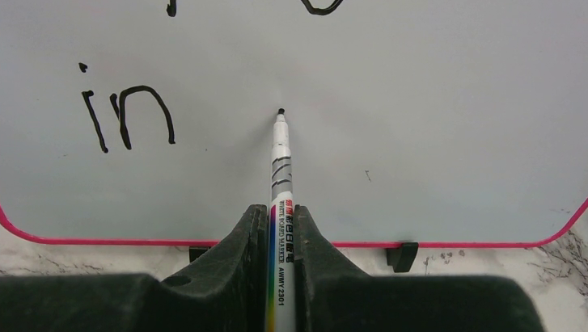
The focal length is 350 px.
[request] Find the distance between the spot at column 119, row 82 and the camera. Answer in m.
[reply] 0.178
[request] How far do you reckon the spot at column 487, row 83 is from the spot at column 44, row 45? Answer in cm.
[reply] 22.9
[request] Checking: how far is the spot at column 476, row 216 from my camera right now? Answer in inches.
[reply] 10.4
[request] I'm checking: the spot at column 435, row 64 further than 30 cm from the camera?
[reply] nope
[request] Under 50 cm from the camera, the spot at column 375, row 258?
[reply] yep
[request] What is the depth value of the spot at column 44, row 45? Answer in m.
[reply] 0.164
